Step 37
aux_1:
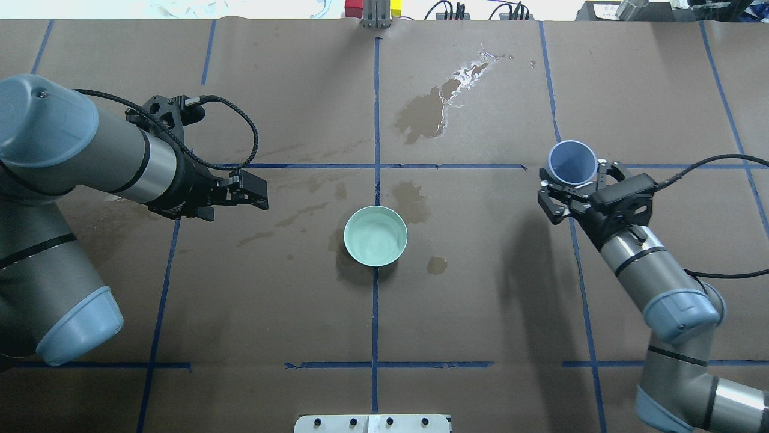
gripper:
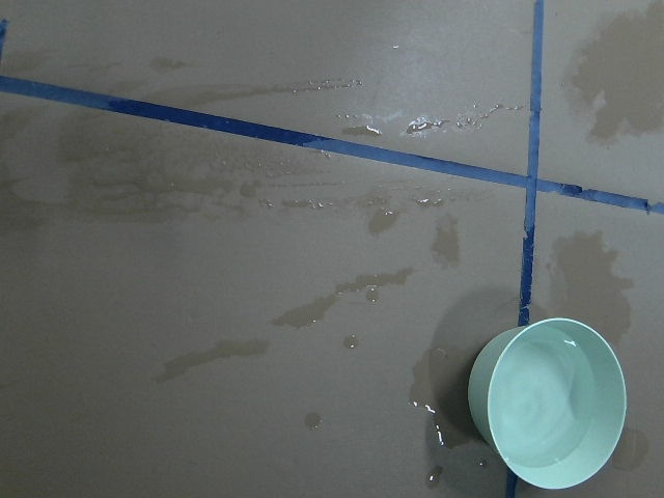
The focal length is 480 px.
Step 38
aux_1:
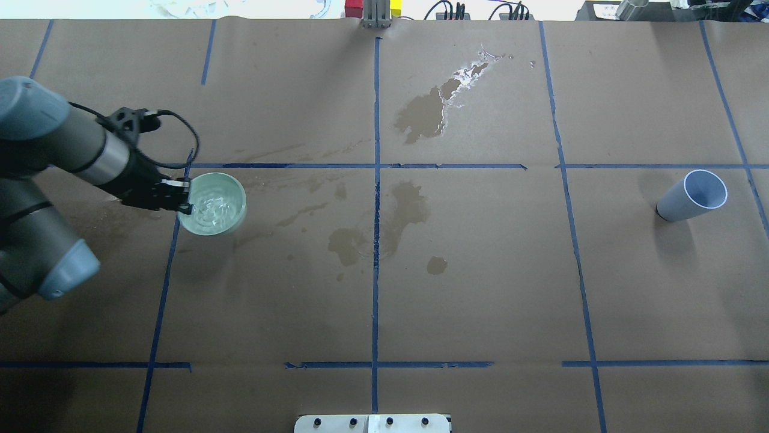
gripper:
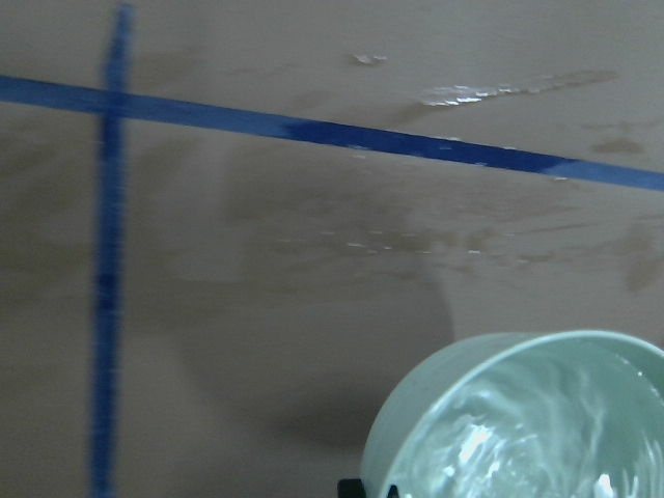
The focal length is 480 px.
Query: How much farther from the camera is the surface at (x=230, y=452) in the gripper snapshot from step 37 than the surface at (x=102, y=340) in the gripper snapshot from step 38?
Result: 124 millimetres
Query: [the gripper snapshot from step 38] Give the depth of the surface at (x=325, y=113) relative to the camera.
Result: 212 millimetres
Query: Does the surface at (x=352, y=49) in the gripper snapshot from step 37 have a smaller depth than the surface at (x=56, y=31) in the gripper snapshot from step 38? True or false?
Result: false
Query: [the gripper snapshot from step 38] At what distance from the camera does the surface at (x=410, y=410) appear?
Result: 159 millimetres
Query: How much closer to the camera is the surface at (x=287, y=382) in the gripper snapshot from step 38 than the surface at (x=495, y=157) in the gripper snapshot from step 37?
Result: 179 millimetres
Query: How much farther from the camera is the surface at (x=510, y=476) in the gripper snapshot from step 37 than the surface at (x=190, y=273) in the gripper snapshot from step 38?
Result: 176 millimetres
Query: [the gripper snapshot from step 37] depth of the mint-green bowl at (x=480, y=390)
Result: 345 millimetres
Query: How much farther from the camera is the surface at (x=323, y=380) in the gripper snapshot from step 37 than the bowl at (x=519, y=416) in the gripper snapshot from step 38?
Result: 160 millimetres
